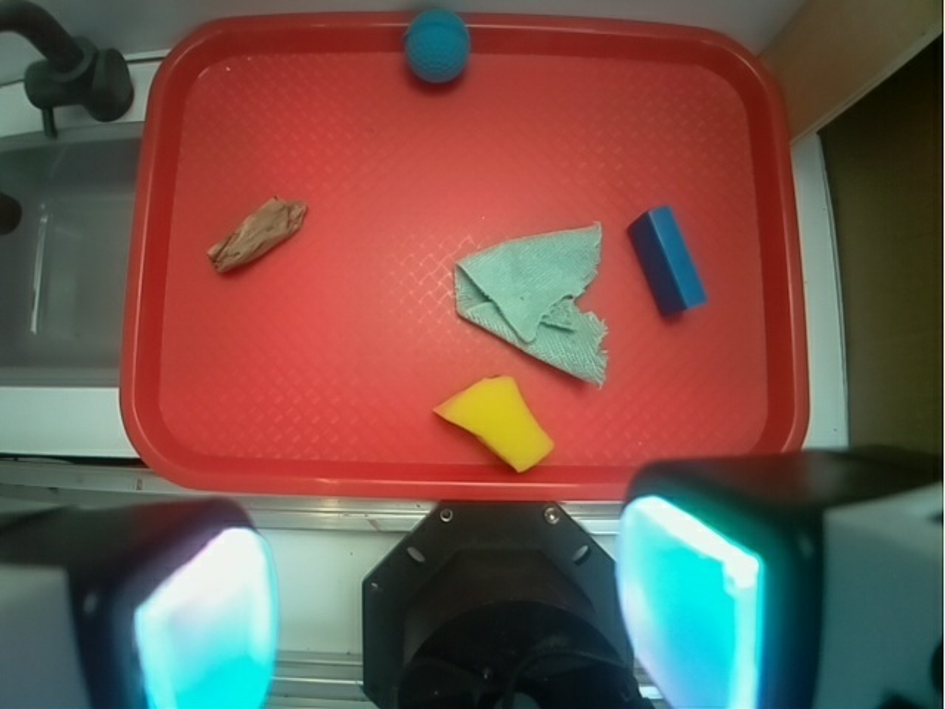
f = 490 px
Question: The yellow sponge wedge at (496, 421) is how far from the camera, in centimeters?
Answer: It's 25.7 cm away.

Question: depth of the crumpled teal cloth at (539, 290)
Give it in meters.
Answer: Roughly 0.279 m.

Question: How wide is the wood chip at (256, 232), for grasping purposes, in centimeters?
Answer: My estimate is 2.2 cm.

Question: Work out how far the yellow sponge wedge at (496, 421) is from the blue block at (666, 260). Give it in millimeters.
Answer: Straight line: 133 mm.

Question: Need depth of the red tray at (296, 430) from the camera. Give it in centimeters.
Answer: It's about 28.4 cm away.

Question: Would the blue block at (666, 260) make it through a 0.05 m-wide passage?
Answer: Yep.

